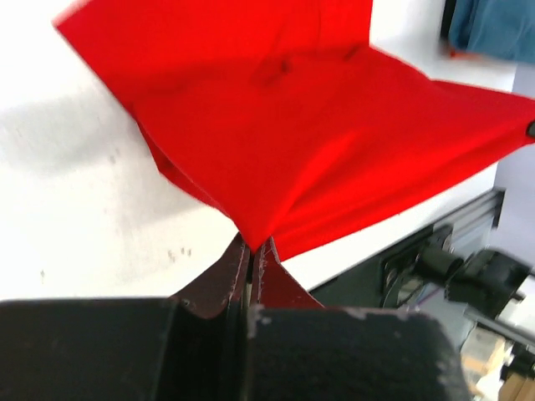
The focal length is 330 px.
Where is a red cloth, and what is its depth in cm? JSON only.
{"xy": [223, 121], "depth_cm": 21.5}
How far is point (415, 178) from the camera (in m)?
0.220
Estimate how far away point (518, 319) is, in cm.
42.3
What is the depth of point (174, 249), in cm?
29.4
